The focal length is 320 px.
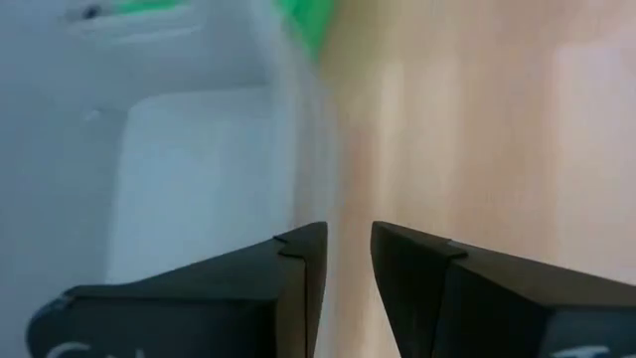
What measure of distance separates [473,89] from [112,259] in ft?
0.834

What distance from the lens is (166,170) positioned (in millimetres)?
220

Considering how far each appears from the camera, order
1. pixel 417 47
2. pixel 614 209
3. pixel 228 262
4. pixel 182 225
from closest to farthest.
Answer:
1. pixel 228 262
2. pixel 614 209
3. pixel 417 47
4. pixel 182 225

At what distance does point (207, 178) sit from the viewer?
0.211m

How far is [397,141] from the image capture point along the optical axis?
18.2cm

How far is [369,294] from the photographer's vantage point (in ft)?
0.578

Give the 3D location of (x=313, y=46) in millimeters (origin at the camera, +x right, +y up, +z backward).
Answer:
(-5, 84, -199)

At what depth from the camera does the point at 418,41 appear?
18.5 centimetres

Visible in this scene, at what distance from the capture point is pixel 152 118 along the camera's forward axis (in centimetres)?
22.8

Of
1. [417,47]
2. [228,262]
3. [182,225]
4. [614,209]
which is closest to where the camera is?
[228,262]

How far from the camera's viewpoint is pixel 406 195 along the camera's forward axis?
0.177 meters

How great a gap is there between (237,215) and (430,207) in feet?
0.382

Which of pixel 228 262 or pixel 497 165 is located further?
pixel 497 165

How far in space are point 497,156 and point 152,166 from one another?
0.713 ft

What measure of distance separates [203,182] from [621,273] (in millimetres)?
229

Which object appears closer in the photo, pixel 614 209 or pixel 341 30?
pixel 614 209

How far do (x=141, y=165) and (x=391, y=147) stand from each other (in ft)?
0.566

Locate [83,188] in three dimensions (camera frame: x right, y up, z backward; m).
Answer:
(-0.166, -0.004, -0.223)

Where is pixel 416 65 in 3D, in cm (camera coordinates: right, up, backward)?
(5.5, 6.7, -18.4)

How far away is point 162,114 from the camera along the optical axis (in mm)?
226

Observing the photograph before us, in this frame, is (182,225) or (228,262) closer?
(228,262)

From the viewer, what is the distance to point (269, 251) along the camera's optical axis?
6.5 centimetres

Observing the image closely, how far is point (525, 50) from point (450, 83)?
0.133ft
